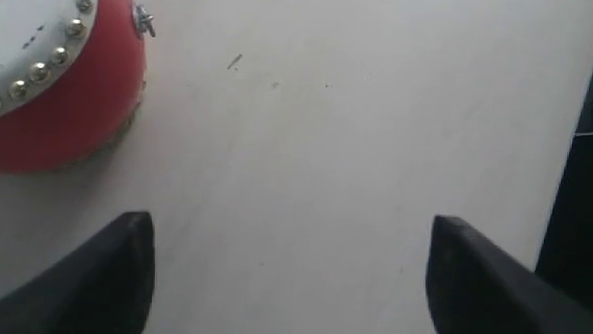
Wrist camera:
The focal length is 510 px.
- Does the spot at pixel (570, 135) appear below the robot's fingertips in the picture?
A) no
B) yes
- A) no
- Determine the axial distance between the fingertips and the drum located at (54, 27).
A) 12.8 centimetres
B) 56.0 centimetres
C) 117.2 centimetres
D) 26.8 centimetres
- A) 12.8 centimetres
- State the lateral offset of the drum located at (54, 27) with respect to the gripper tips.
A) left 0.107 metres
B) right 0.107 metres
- A) left 0.107 metres
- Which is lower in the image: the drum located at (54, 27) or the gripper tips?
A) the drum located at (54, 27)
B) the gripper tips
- B) the gripper tips
